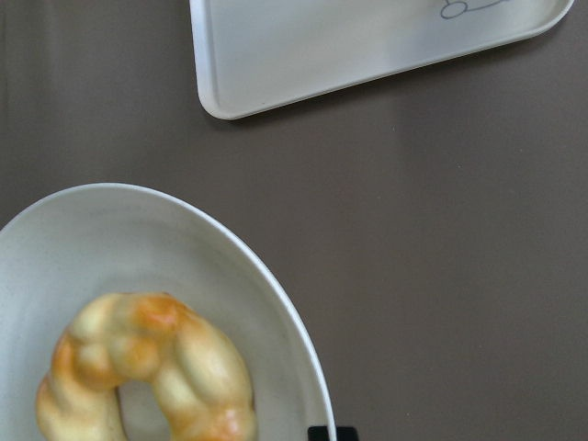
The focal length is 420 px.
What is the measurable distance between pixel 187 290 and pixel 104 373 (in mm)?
47

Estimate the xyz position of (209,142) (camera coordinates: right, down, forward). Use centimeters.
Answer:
(-8.1, -7.3, 40.4)

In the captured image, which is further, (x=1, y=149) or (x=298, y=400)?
(x=1, y=149)

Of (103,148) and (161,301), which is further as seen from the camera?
(103,148)

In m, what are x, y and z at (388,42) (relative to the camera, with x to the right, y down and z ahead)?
(0.075, -0.143, 0.343)

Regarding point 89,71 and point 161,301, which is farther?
point 89,71

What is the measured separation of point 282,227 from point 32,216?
20.9 cm

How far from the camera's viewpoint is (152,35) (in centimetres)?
44.0

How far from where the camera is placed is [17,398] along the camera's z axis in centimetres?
20.9

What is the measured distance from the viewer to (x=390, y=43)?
0.34m

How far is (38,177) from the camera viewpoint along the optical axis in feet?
1.60

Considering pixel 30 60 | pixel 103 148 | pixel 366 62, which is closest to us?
pixel 366 62

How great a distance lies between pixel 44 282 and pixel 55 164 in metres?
0.32

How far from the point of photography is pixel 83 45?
47.8cm

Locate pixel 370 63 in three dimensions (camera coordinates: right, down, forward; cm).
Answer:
(6.2, -12.7, 34.7)

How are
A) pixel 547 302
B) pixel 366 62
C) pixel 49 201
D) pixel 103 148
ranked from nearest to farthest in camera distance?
pixel 49 201
pixel 547 302
pixel 366 62
pixel 103 148

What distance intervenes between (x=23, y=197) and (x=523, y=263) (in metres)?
0.52

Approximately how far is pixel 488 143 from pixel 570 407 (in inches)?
7.40

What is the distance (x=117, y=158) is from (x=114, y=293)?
0.30m

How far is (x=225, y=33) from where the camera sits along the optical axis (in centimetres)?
40.3

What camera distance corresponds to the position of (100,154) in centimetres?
45.5

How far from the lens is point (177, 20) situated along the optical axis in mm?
430

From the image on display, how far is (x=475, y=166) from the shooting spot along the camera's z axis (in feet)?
1.03
